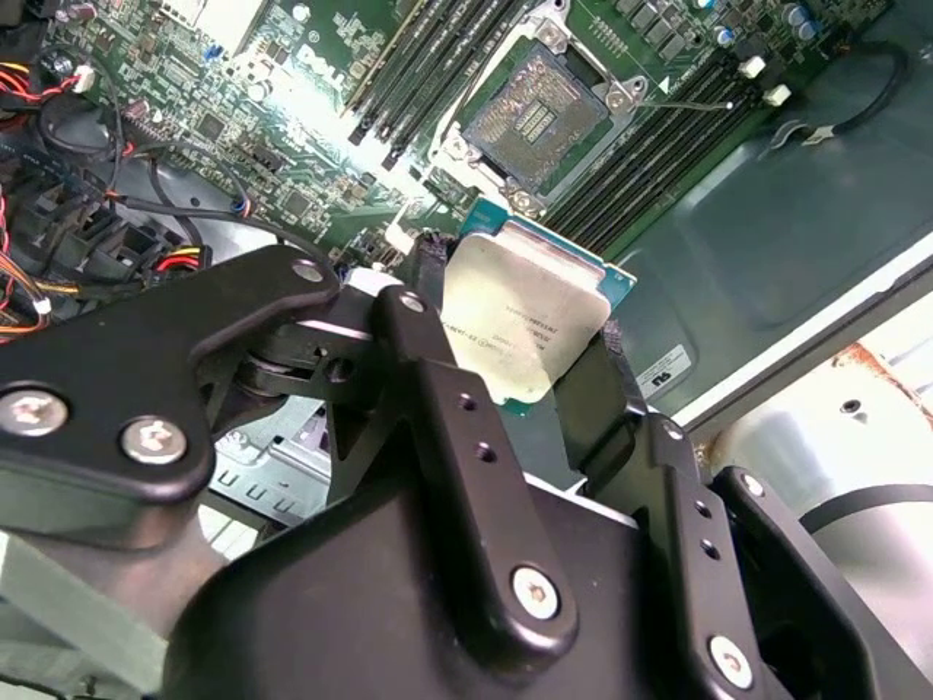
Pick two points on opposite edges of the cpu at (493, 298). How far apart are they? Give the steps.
True span ≈ 4.2 cm
Opposite edges: (445, 271), (583, 350)
Apparent span = √((583 - 445)² + (350 - 271)²) = 159 px
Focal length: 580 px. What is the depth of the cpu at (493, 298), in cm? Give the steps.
Distance from the camera = focal length · true span / apparent span = 580 · 4.2 / 159 = 15.3 cm
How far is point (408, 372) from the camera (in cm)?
9.2
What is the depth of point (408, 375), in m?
0.092
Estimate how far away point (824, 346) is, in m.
0.197
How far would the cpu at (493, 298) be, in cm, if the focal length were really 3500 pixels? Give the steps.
Distance from the camera = focal length · true span / apparent span = 3500 · 4.2 / 159 = 92.5 cm
